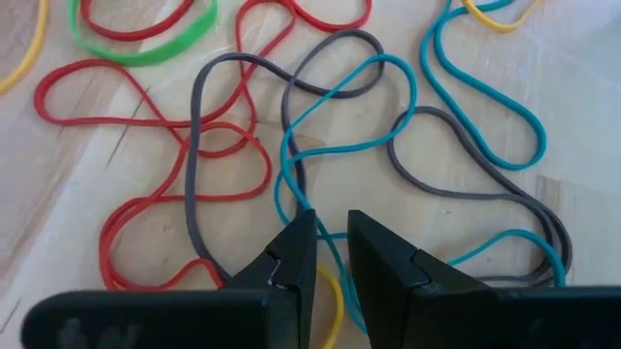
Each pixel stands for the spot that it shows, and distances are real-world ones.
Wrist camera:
Input: how far apart the point at (585, 237) and the point at (446, 180)
Output: 0.058 meters
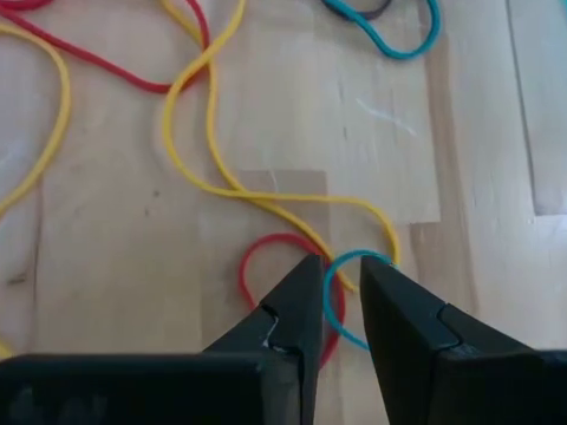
Input: how far apart the point at (353, 346) and the point at (391, 66)
Output: 0.104 meters
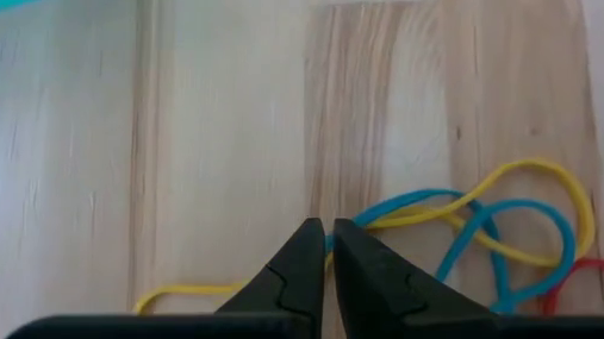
Input: how far apart the point at (528, 265) and the point at (322, 174)
Output: 0.065 meters
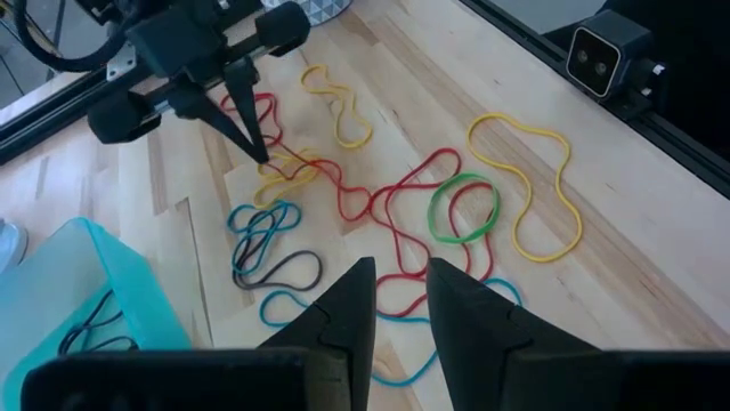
Input: how far apart the point at (640, 119) and the point at (634, 48)
Output: 0.055 meters
